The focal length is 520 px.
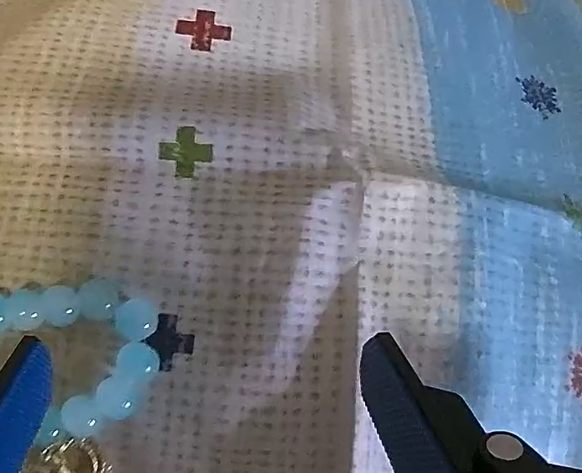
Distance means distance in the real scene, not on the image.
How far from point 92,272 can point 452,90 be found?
0.14 meters

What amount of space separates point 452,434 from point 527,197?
0.12 meters

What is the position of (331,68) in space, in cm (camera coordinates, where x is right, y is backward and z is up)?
(1.5, -17.7, 5.9)

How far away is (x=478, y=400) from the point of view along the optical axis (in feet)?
0.45

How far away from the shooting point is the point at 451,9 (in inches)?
8.10

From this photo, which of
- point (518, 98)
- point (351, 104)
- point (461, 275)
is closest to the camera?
point (461, 275)

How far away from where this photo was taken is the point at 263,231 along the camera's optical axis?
0.15 m

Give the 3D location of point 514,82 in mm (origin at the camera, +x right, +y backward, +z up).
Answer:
(95, -195, 62)

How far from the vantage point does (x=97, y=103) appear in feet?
0.51

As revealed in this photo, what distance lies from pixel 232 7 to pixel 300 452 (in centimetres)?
15.5

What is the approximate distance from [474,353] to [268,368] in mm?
61

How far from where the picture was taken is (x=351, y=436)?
0.13 m

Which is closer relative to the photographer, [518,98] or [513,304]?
[513,304]

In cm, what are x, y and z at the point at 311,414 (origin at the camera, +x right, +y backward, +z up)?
(0.6, -13.0, -4.6)

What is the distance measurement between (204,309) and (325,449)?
1.96 inches

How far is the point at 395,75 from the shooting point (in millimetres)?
181

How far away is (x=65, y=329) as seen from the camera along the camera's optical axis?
13.0 centimetres

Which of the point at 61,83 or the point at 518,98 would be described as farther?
the point at 518,98

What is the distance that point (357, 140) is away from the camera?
0.538 ft

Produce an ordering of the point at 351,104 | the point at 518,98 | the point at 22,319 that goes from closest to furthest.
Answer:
1. the point at 22,319
2. the point at 351,104
3. the point at 518,98

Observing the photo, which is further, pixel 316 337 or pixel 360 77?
pixel 360 77

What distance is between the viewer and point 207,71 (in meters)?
0.17

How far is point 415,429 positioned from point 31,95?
0.15m
